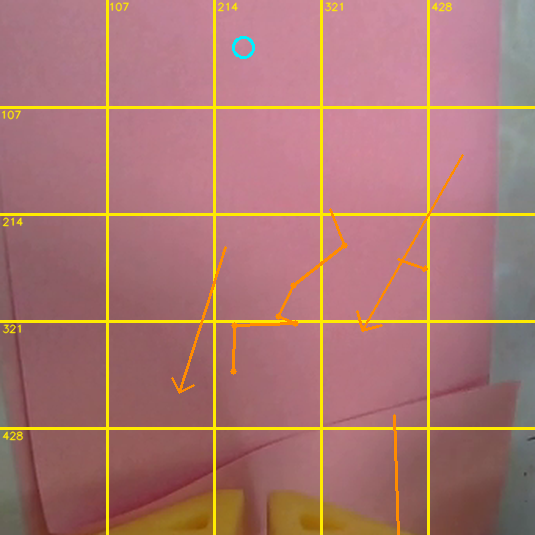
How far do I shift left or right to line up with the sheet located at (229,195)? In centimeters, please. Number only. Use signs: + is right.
-0.4
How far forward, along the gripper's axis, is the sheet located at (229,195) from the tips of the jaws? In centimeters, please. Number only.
1.5
